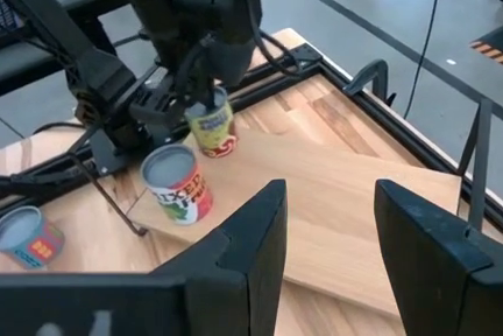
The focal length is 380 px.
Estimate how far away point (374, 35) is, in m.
2.402
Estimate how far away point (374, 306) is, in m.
0.396
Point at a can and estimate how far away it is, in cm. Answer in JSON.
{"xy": [169, 170], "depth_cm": 44.8}
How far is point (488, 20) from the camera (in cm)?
235.5
